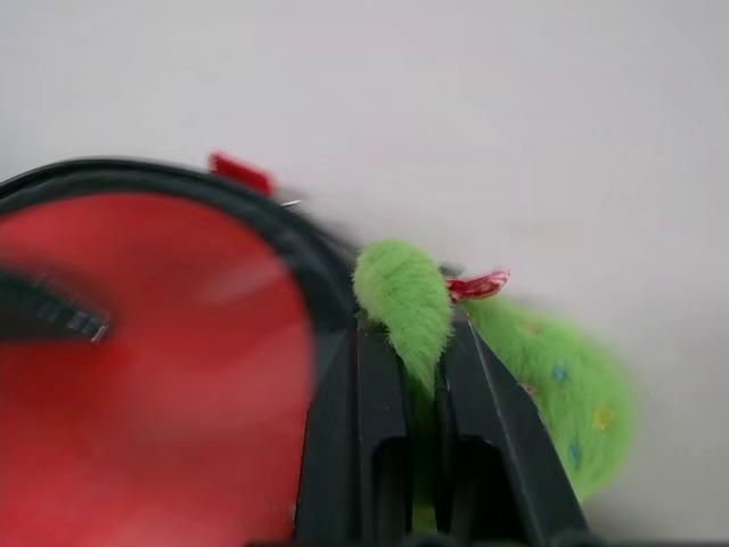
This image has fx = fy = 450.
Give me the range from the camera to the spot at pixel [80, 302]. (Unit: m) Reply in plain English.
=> The depth of the spot at pixel [80, 302] is 0.129 m.
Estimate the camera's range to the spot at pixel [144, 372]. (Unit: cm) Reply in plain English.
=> In camera coordinates, the spot at pixel [144, 372] has a depth of 11.8 cm.
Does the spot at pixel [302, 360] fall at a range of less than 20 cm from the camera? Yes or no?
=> yes
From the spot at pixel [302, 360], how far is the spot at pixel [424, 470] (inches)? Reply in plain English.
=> A string stretched from the spot at pixel [302, 360] to the spot at pixel [424, 470] would measure 2.1 in.
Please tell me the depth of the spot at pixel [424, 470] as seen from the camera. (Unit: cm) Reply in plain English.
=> The spot at pixel [424, 470] has a depth from the camera of 6.9 cm.
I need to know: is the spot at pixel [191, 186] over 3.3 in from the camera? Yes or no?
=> yes
